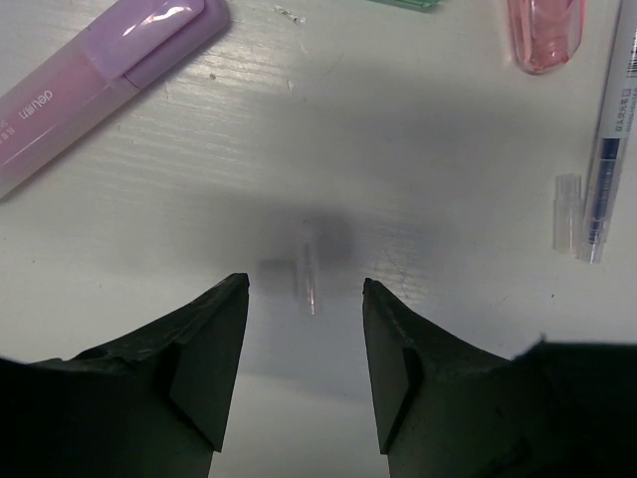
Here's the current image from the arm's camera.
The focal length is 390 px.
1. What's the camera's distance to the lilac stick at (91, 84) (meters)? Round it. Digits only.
0.13
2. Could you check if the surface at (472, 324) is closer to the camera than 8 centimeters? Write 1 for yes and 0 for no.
0
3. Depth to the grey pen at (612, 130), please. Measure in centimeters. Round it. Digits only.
15
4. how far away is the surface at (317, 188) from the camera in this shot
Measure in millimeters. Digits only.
157
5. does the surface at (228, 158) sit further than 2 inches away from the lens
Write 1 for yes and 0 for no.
1
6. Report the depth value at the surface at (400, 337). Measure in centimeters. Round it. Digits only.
9
